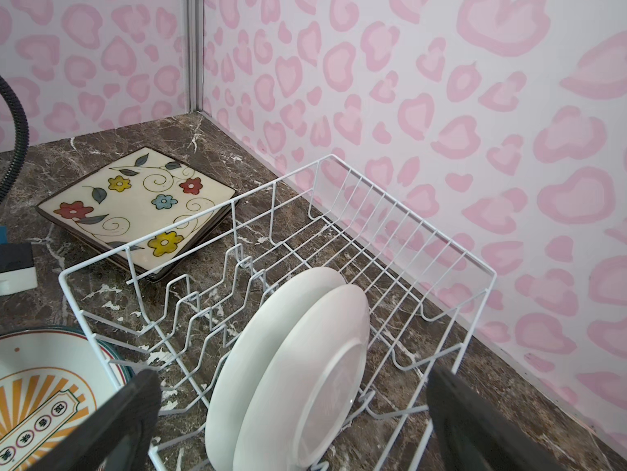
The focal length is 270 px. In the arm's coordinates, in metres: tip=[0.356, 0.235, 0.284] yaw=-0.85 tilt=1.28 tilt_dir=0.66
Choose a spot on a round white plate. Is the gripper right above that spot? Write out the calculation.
Round white plate: at (263, 335)
Going straight down, the gripper lands at: (247, 461)
Gap right in the picture ≈ -0.001 m
Gap up in the picture ≈ 0.064 m
Picture right, in the arm's axes = (cos(yaw), sin(yaw)) = (cos(-0.85), sin(-0.85)) = (0.660, -0.751)
Picture up, in the arm's axes = (-sin(yaw), cos(yaw)) = (0.751, 0.660)
Move = gap right × picture right + gap up × picture up = -0.001 × (0.660, -0.751) + 0.064 × (0.751, 0.660) = (0.047, 0.043) m
New position = tip + move = (0.356, 0.235) + (0.047, 0.043) = (0.403, 0.278) m
Distance to move = √(0.047² + 0.043²) = 0.064 m
Lined up (within 0.02 m)? 0.064 ≥ 0.02, so no
